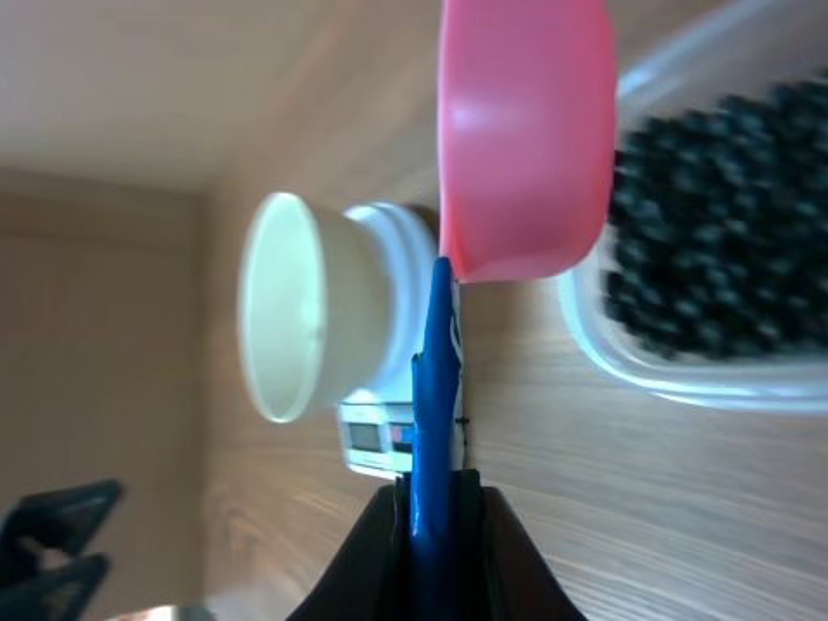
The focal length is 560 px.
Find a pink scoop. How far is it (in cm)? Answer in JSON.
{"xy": [526, 114], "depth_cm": 10.4}
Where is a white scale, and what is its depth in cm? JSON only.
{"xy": [376, 407], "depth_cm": 45.0}
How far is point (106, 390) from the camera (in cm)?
100.0
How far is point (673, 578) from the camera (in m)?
0.260
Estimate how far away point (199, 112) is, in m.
0.805
